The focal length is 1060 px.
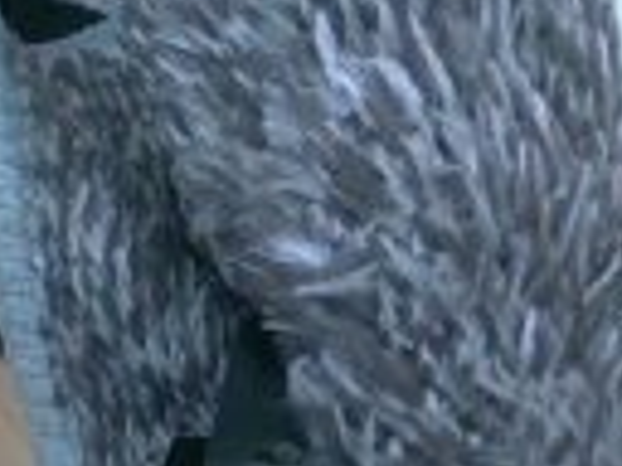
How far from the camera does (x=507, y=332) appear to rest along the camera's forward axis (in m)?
0.077

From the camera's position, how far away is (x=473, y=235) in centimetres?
7.9

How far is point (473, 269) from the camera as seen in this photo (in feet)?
0.257

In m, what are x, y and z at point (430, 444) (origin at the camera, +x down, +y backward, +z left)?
(0.015, -0.075, -0.009)

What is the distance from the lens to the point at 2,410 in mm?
237

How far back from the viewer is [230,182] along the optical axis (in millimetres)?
85

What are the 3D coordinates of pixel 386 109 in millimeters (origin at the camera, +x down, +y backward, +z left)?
(-9, -81, -6)

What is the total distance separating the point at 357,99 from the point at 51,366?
0.168 feet

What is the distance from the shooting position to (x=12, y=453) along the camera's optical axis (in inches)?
9.14

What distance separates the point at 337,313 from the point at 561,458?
0.020 meters

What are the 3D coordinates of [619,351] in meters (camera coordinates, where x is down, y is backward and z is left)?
(0.009, -0.079, -0.023)

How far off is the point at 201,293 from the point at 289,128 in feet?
0.090

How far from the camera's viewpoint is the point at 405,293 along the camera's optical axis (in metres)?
0.078

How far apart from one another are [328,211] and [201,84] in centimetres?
1.5

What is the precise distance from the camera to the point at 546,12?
0.082 meters

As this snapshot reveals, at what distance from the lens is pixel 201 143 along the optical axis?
0.086 m
